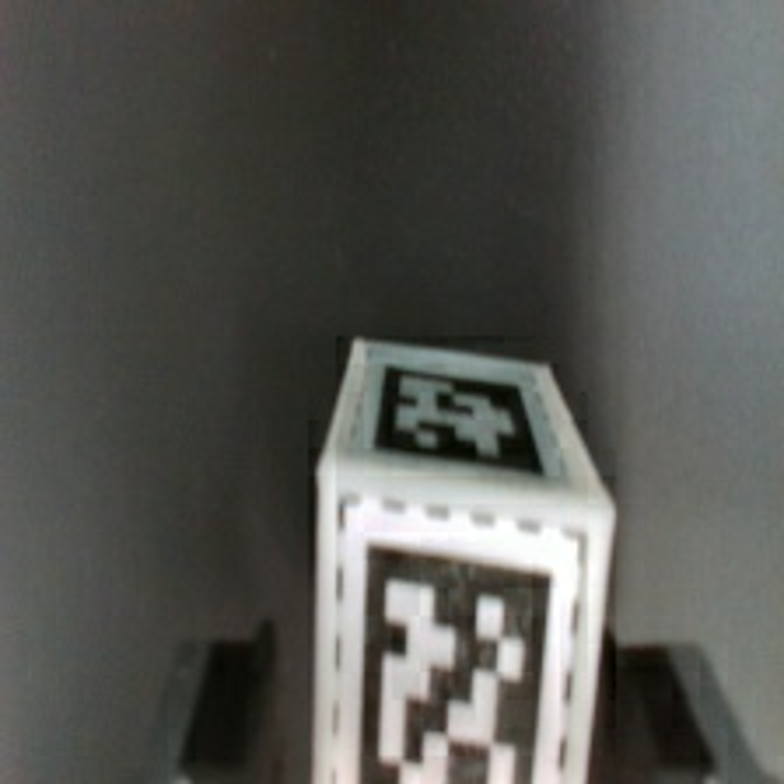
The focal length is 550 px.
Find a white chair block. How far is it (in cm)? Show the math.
Position in the image: (463, 526)
Edges: (315, 561), (606, 565)
Apparent size = √((606 - 315)² + (565 - 561)²) = 291 px
Actual size ≈ 3.1 cm
Depth = focal length × actual size / apparent size = 550 × 3.1 / 291 = 5.9 cm
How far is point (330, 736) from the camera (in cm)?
6.3
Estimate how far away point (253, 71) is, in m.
0.081
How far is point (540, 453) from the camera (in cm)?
6.6
